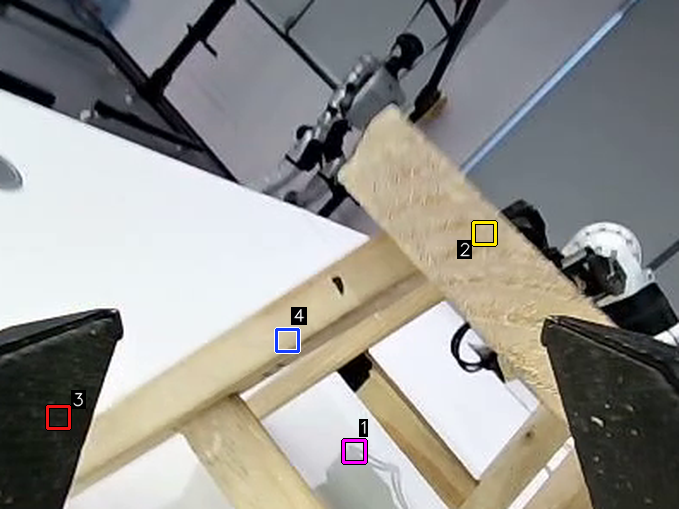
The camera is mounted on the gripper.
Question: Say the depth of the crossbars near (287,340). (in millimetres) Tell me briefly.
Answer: It's 186 millimeters away.

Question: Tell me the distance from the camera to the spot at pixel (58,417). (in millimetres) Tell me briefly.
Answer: Approximately 79 millimeters.

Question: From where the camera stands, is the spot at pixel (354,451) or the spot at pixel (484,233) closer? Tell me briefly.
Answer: Closer: the spot at pixel (484,233)

